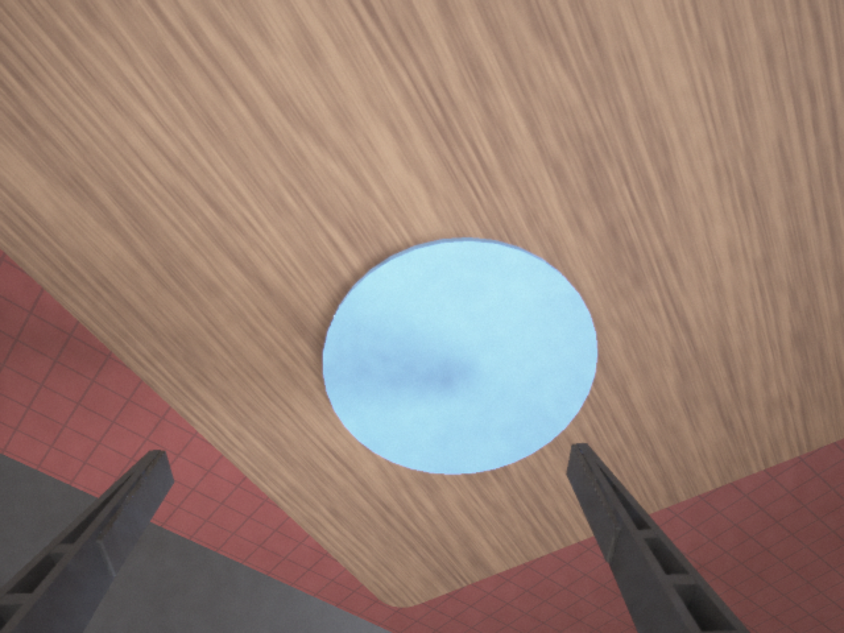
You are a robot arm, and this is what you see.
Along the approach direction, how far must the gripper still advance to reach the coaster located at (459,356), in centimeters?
about 3.4 cm
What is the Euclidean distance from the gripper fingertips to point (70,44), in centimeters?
about 12.6 cm
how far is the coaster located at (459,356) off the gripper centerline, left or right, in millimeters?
26 mm right
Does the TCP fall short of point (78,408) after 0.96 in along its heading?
yes
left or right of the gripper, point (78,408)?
left
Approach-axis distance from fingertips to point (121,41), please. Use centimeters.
about 3.6 cm
